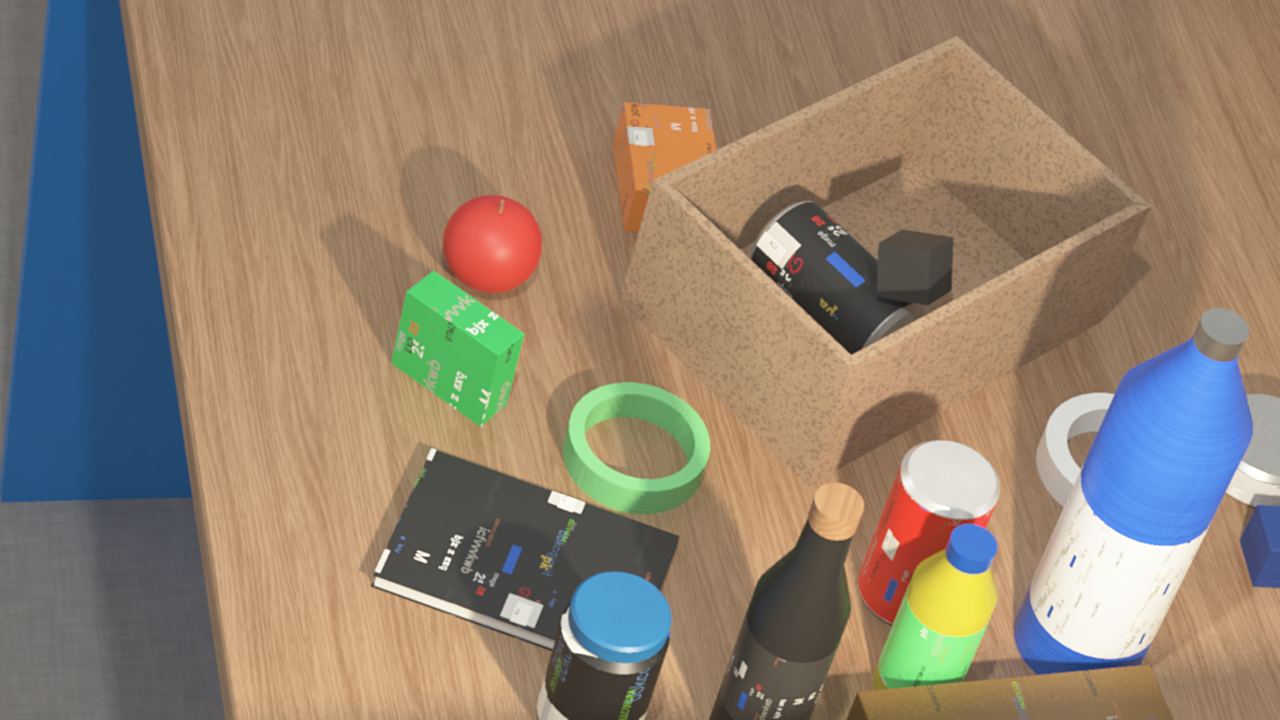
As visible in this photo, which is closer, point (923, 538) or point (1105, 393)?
point (923, 538)

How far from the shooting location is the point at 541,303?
242.0cm

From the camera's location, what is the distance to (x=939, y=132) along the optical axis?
256.1 cm

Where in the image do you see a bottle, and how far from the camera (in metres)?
(942, 614), 2.159 metres

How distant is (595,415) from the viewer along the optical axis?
2.343 m

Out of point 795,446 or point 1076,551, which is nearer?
point 1076,551

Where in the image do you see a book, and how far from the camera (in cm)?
(508,549), 224.6 cm

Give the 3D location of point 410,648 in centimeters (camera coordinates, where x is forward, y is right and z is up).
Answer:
(219.1, -14.5, -18.3)

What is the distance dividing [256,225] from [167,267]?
0.252 ft

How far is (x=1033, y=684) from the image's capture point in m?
2.198

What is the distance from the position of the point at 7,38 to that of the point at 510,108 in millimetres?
1443

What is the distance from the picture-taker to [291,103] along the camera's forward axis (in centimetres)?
250.7

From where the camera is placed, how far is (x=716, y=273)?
92.04 inches

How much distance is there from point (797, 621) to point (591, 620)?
0.125 m

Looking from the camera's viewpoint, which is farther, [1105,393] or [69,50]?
[69,50]

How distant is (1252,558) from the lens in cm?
237.2

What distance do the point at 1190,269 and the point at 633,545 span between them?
550mm

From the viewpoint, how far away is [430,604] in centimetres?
221.6

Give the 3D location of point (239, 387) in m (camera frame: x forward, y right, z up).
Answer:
(2.311, -0.268, -0.018)
